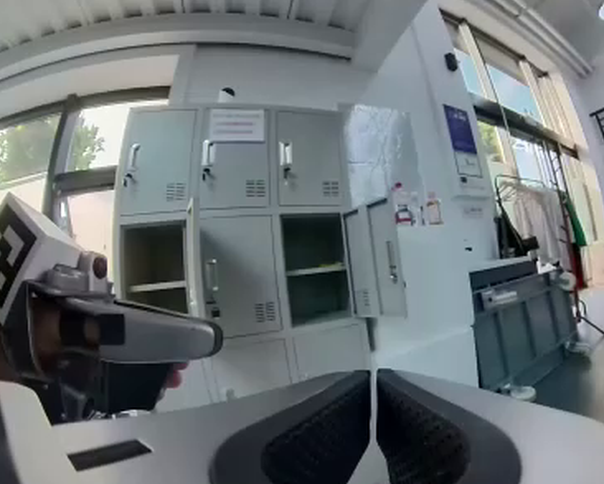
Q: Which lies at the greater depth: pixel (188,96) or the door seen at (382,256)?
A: Pixel (188,96).
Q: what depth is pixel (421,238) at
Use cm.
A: Roughly 97.5 cm.
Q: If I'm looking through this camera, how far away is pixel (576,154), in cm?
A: Roughly 277.7 cm.
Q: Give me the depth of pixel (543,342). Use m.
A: Roughly 1.008 m.
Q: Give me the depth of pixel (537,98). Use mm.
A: Roughly 2821 mm.
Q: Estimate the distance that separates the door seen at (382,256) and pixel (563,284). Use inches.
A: Roughly 58.4 in.
